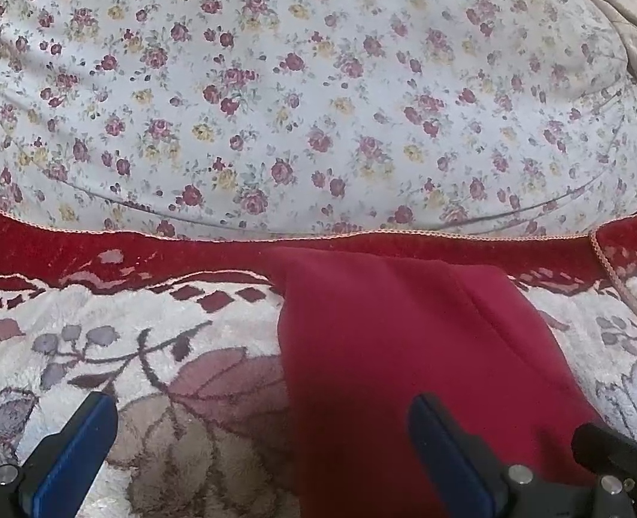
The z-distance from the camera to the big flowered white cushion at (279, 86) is 41.9 centimetres.
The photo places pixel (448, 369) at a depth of 16.8 centimetres.
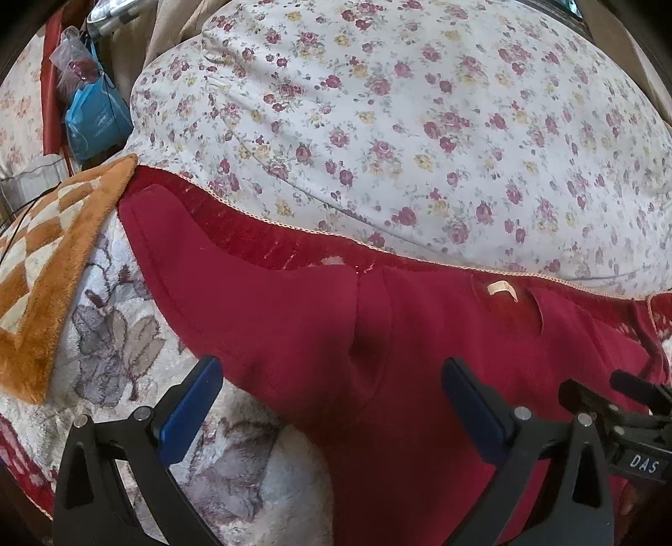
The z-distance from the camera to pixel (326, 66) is 29.9 centimetres.
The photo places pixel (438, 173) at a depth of 30.3 centimetres.
